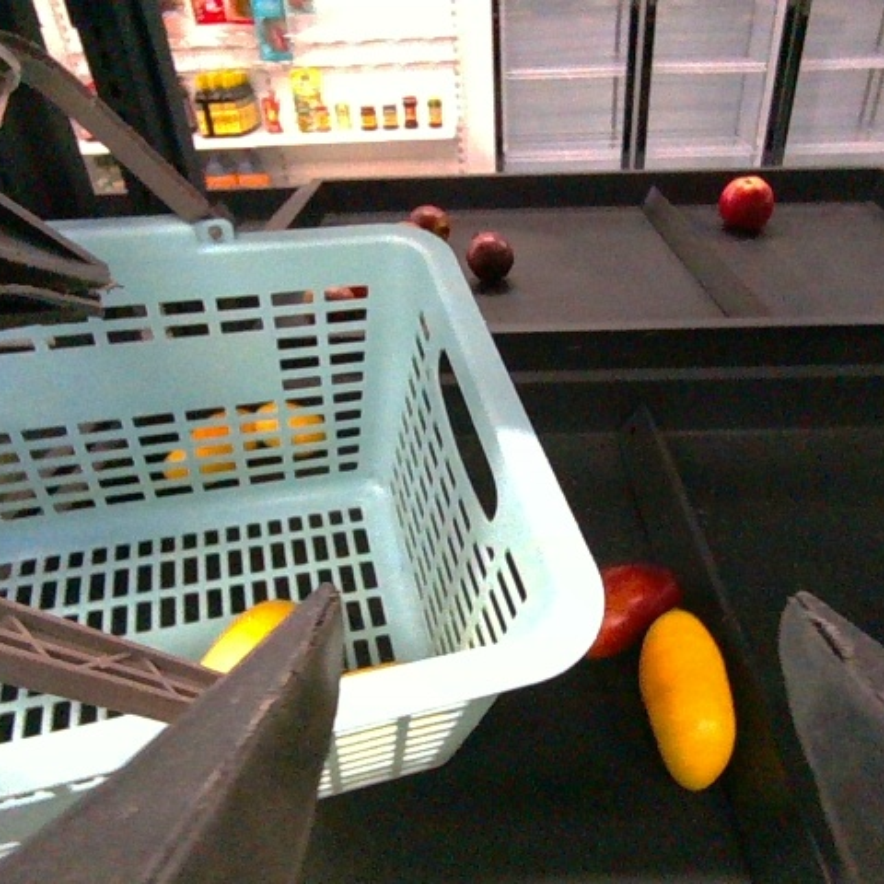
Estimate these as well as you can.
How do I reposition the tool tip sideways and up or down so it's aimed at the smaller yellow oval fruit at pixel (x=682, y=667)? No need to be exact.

115 millimeters right / 311 millimeters down.

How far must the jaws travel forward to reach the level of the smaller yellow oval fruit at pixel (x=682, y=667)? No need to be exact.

Around 285 millimeters.

